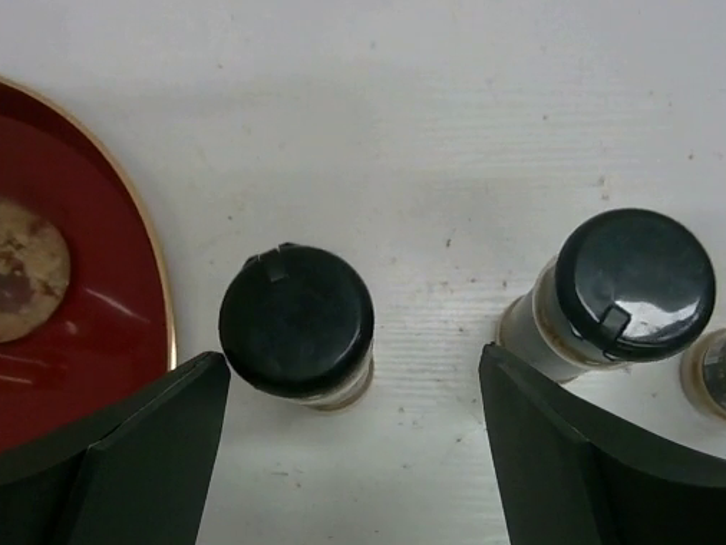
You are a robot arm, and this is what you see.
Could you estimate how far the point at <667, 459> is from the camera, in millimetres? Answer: 73 millimetres or so.
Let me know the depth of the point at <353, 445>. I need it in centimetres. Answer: It's roughly 23.8 centimetres from the lens.
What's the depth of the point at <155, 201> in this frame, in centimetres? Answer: The depth is 27.5 centimetres.
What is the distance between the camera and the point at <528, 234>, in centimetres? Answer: Around 25.9 centimetres.
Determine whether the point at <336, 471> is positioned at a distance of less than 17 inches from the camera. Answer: Yes
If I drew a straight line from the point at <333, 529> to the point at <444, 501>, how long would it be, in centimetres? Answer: Close to 4.7 centimetres.
